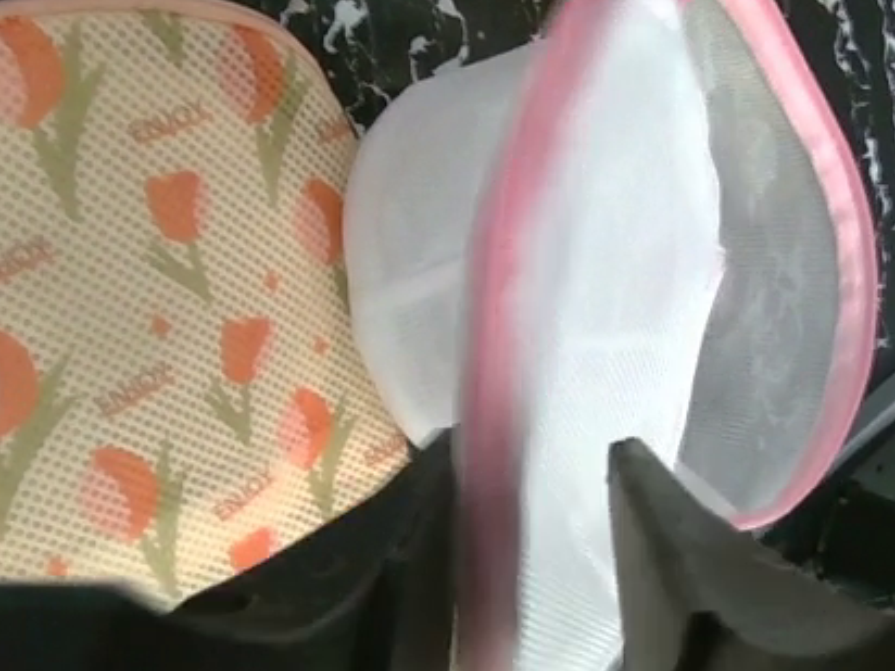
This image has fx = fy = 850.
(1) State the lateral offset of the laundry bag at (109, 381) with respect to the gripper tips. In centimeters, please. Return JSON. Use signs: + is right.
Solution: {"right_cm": -12.6}
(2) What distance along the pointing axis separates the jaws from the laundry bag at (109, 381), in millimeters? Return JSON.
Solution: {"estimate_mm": 66}
